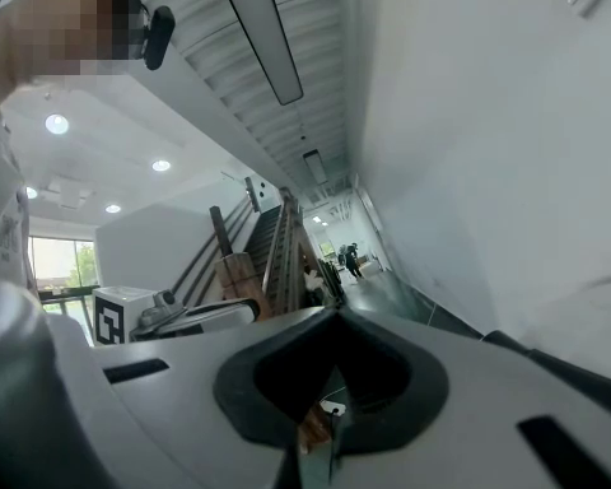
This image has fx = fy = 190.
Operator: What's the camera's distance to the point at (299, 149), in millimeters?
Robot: 2625 millimeters
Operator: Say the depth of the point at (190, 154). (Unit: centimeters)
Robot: 295.8 centimeters
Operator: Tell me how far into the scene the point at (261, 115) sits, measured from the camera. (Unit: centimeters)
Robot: 171.2 centimeters
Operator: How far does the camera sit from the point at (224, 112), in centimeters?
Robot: 143.7 centimeters
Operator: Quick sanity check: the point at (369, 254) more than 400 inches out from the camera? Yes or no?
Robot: No
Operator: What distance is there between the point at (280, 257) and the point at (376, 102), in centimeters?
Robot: 156.6 centimeters
